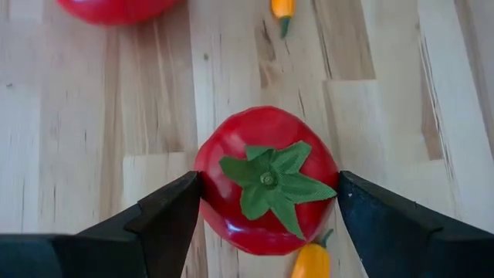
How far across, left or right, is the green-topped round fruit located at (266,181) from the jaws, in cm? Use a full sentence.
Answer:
The left/right gap between the gripper fingers and the green-topped round fruit located at (266,181) measures 0.3 cm to the left.
